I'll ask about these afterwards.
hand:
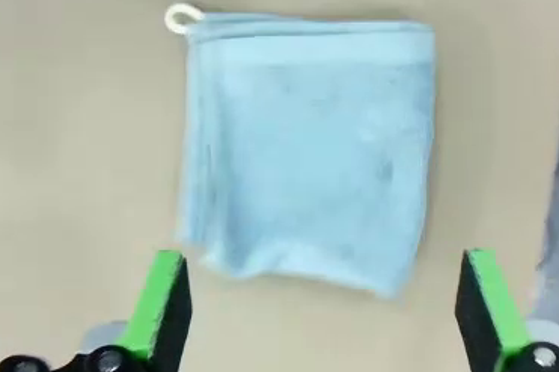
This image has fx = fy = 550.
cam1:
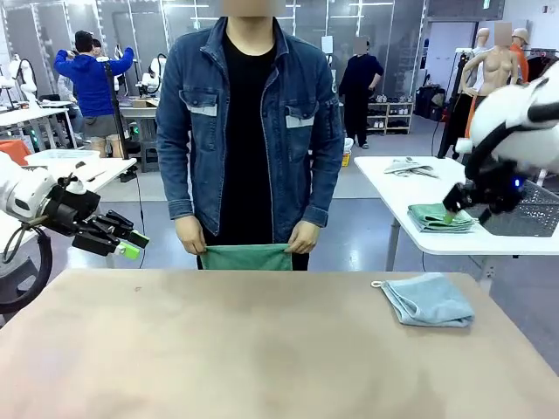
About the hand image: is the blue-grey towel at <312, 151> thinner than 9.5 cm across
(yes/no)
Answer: No
